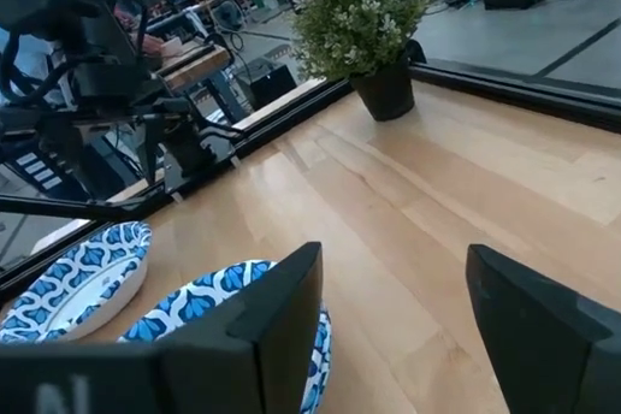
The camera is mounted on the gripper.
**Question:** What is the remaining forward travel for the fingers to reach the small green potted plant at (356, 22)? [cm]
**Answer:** approximately 38.4 cm

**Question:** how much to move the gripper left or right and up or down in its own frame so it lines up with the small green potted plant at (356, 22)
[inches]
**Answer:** 0.8 in to the left / 3.5 in up

